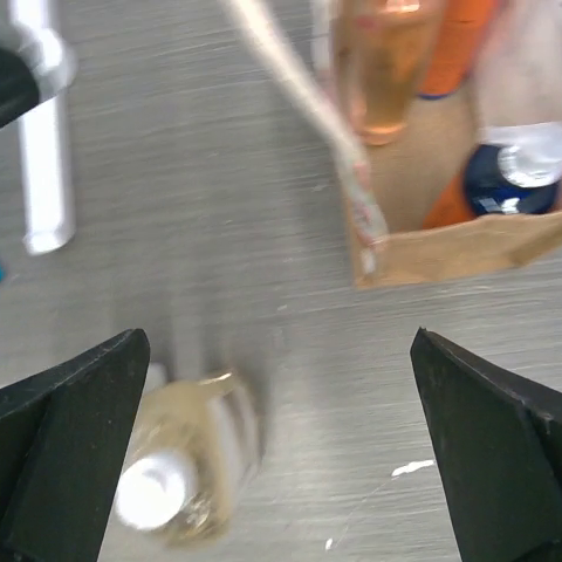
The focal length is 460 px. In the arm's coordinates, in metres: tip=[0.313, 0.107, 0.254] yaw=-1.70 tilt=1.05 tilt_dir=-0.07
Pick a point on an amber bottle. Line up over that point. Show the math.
Amber bottle: pixel (180, 468)
Where the gripper would land: (312, 355)
Offset right in the image ≈ -0.055 m
Offset up in the image ≈ -0.057 m
Image right, in the arm's axes = (cos(yaw), sin(yaw)) = (cos(-1.70), sin(-1.70)) = (-0.129, -0.992)
Image up, in the arm's axes = (-sin(yaw), cos(yaw)) = (0.992, -0.129)
Move = offset right × image right + offset up × image up = -0.055 × (-0.129, -0.992) + (-0.057) × (0.992, -0.129) = (-0.049, 0.062) m
Goal = tip + move = (0.313, 0.107) + (-0.049, 0.062) = (0.264, 0.169) m
Length of the move = √((-0.049)² + 0.062²) = 0.079 m
Lined up already (within 0.02 m)? 0.079 ≥ 0.02, so no
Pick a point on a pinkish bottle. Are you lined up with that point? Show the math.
Pinkish bottle: pixel (383, 64)
Where the gripper would land: (312, 355)
Offset right in the image ≈ 0.052 m
Offset up in the image ≈ 0.173 m
Image right, in the arm's axes = (cos(yaw), sin(yaw)) = (cos(-1.70), sin(-1.70)) = (-0.129, -0.992)
Image up, in the arm's axes = (-sin(yaw), cos(yaw)) = (0.992, -0.129)
Move = offset right × image right + offset up × image up = 0.052 × (-0.129, -0.992) + 0.173 × (0.992, -0.129) = (0.165, -0.074) m
Goal = tip + move = (0.313, 0.107) + (0.165, -0.074) = (0.478, 0.033) m
Length of the move = √(0.165² + (-0.074)²) = 0.181 m
Lined up (within 0.02 m)? 0.181 ≥ 0.02, so no
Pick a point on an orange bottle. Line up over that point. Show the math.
Orange bottle: pixel (499, 182)
Where the gripper would land: (312, 355)
Offset right in the image ≈ 0.108 m
Offset up in the image ≈ 0.088 m
Image right, in the arm's axes = (cos(yaw), sin(yaw)) = (cos(-1.70), sin(-1.70)) = (-0.129, -0.992)
Image up, in the arm's axes = (-sin(yaw), cos(yaw)) = (0.992, -0.129)
Move = offset right × image right + offset up × image up = 0.108 × (-0.129, -0.992) + 0.088 × (0.992, -0.129) = (0.073, -0.118) m
Goal = tip + move = (0.313, 0.107) + (0.073, -0.118) = (0.386, -0.011) m
Length of the move = √(0.073² + (-0.118)²) = 0.139 m
Lined up already (within 0.02 m)? 0.139 ≥ 0.02, so no
